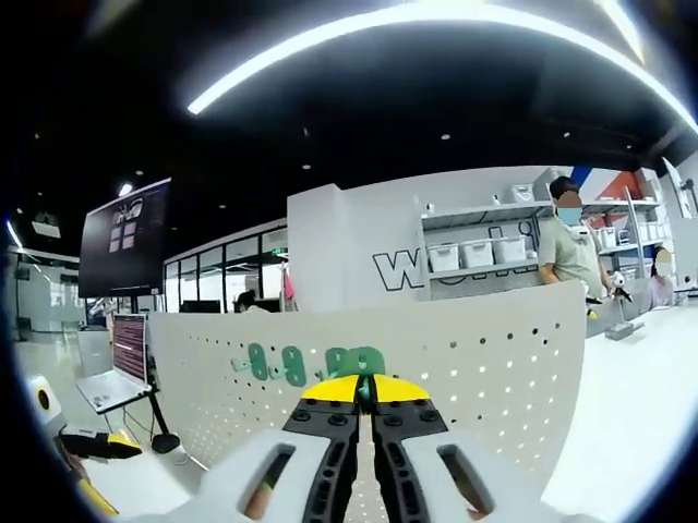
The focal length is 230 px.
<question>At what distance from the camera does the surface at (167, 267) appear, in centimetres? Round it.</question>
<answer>About 478 cm from the camera.</answer>
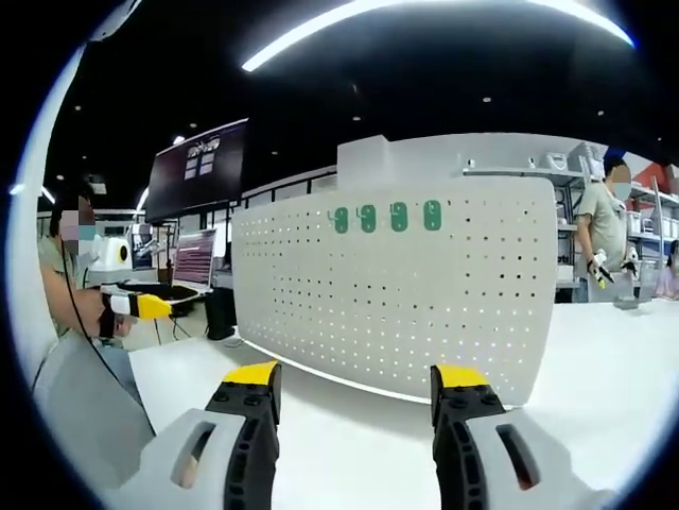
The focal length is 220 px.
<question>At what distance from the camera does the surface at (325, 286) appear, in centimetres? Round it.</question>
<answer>About 41 cm from the camera.</answer>
